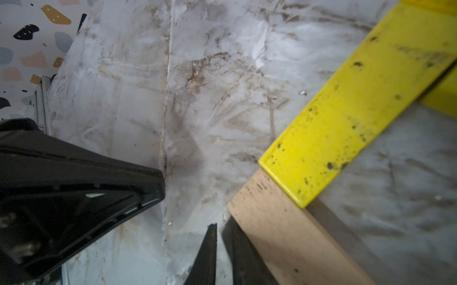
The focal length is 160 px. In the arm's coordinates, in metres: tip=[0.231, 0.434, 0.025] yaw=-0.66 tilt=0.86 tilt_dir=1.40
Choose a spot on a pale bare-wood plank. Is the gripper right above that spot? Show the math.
Pale bare-wood plank: pixel (285, 234)
Where the gripper would land: (230, 230)
Gap right in the picture ≈ 0.035 m
Gap up in the picture ≈ 0.006 m (as if seen from straight overhead; perspective puts the point's pixel below the landing spot)
Picture right, in the arm's axes = (cos(yaw), sin(yaw)) = (cos(-0.66), sin(-0.66)) = (0.790, -0.613)
Picture up, in the arm's axes = (-sin(yaw), cos(yaw)) = (0.613, 0.790)
Move = gap right × picture right + gap up × picture up = 0.035 × (0.790, -0.613) + 0.006 × (0.613, 0.790) = (0.031, -0.017) m
New position = tip + move = (0.231, 0.434) + (0.031, -0.017) = (0.262, 0.417) m
Length of the move = √(0.031² + (-0.017)²) = 0.035 m
Lined up (within 0.02 m)? 0.035 ≥ 0.02, so no
